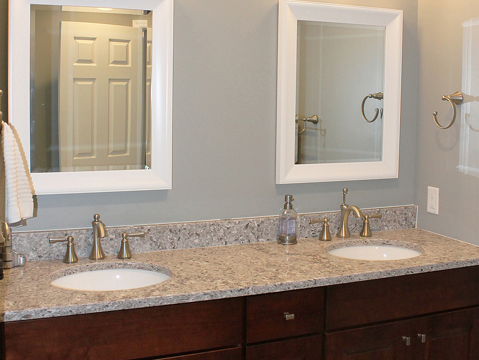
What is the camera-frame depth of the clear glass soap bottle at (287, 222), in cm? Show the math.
Opposite edges: (287, 194), (287, 245)
True span across the view ≈ 19.7 cm
Apparent span = 245 - 194 = 51 px
Focal length ≈ 470 px
Distance = focal length * true span / apparent span = 470 * 19.7 / 51 = 181.5 cm
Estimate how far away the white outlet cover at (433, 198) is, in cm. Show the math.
Opposite edges: (433, 187), (432, 213)
True span across the view ≈ 11.5 cm
Apparent span = sqrt((433 - 432)^2 + (213 - 187)^2) = 26 px
Distance = focal length * true span / apparent span = 470 * 11.5 / 26 = 207.9 cm
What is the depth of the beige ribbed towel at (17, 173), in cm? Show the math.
Opposite edges: (5, 122), (10, 224)
True span across the view ≈ 30.5 cm
Apparent span = sqrt((10 - 5)^2 + (224 - 122)^2) = 102 px
Distance = focal length * true span / apparent span = 470 * 30.5 / 102 = 140.5 cm
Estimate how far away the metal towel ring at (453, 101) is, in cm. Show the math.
Opposite edges: (457, 91), (441, 129)
True span across the view ≈ 16.0 cm
Apparent span = sqrt((457 - 441)^2 + (129 - 91)^2) = 41 px
Distance = focal length * true span / apparent span = 470 * 16.0 / 41 = 183.4 cm
